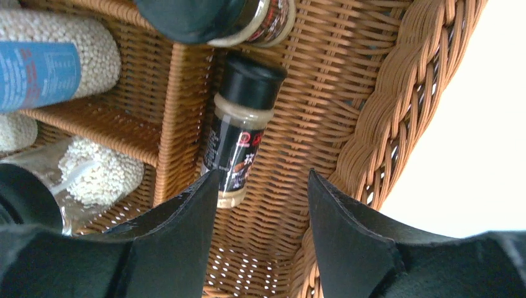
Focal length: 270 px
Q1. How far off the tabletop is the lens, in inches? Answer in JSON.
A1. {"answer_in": 7.7}

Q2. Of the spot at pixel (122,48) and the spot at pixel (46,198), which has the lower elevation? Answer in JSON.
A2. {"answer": "spot at pixel (122,48)"}

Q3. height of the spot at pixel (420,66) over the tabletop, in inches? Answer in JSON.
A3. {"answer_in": 2.3}

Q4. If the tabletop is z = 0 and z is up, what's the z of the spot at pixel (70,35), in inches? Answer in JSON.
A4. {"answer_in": 1.6}

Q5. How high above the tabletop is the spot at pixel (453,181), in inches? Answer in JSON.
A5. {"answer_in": 0.0}

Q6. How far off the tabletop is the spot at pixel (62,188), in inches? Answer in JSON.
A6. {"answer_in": 3.1}

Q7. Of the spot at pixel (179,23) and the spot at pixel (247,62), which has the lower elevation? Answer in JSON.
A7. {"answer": "spot at pixel (247,62)"}

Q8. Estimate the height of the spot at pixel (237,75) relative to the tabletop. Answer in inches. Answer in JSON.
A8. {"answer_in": 1.7}

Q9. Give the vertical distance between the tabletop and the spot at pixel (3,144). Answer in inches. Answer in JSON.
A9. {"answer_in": 1.3}

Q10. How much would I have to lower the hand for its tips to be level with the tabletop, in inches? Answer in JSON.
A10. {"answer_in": 2.6}

